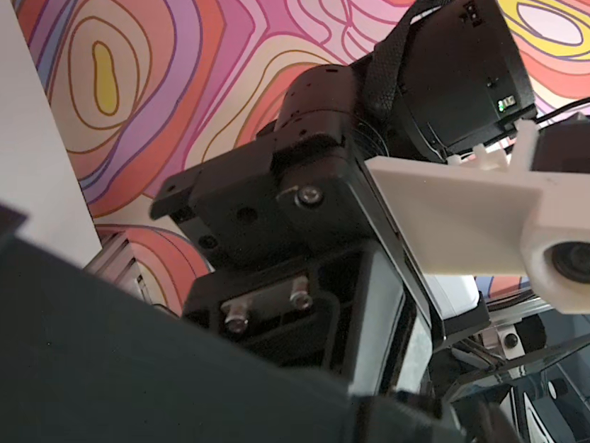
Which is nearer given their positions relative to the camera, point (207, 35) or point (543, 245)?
point (543, 245)

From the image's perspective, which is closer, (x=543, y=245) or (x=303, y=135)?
(x=543, y=245)

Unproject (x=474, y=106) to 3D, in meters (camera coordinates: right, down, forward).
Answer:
(0.079, -0.047, 0.195)

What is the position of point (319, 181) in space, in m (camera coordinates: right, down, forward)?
(0.008, -0.011, 0.139)

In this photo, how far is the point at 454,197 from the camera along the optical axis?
14.4cm

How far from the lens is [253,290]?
0.16m

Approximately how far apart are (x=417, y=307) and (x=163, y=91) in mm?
643

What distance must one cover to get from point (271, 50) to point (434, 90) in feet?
1.76

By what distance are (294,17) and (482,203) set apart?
1.978ft

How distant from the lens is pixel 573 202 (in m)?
0.12

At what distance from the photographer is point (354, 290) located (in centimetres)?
14.4

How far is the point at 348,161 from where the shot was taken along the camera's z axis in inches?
5.60

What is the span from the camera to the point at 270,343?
15.3 cm

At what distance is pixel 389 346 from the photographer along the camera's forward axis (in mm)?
143

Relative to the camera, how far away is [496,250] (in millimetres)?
150

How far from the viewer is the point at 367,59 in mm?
227

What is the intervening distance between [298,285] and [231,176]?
1.50 inches

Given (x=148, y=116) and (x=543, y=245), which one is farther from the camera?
(x=148, y=116)

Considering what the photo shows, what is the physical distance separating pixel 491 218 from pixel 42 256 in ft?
0.39

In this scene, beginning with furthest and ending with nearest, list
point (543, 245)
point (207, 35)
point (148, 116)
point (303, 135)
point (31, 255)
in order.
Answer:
1. point (148, 116)
2. point (207, 35)
3. point (303, 135)
4. point (543, 245)
5. point (31, 255)

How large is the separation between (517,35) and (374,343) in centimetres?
68.7

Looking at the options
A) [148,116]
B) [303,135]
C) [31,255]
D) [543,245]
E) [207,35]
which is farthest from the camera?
[148,116]

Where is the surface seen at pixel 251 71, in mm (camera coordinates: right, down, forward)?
(-57, -207, 706)
